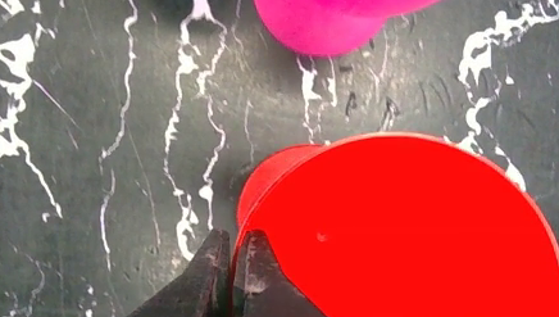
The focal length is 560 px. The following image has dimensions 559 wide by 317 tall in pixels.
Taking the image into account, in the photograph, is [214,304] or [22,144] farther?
[22,144]

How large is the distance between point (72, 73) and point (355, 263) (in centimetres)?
18.3

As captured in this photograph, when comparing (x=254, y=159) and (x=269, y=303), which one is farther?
(x=254, y=159)

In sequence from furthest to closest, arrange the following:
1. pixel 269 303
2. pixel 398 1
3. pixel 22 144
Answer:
pixel 22 144 → pixel 398 1 → pixel 269 303

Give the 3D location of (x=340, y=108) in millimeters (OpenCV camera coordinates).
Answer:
(32, -27, 301)

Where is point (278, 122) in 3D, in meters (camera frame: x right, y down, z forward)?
(-0.001, -0.019, 0.300)

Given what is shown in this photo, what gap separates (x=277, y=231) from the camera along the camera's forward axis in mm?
205

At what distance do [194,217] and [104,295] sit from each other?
66 mm

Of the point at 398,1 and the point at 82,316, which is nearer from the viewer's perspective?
the point at 398,1

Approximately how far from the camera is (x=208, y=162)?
0.30 meters

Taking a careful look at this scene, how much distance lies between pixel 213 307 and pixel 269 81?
215mm

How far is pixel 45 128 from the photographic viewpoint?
293 mm

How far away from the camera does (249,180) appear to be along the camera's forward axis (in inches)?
11.78

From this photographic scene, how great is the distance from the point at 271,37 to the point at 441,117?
0.10m

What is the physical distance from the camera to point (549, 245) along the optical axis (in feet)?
0.44

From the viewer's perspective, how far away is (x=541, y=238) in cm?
13.6

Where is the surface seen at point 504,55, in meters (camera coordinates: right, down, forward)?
(0.121, -0.055, 0.305)

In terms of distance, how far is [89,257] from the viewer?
0.978 feet

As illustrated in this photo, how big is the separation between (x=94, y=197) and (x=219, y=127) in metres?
0.08

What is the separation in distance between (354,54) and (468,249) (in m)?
0.16

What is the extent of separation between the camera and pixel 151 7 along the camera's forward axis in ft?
0.96

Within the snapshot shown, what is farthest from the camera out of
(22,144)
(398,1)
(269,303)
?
(22,144)

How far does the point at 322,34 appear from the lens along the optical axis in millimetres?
283
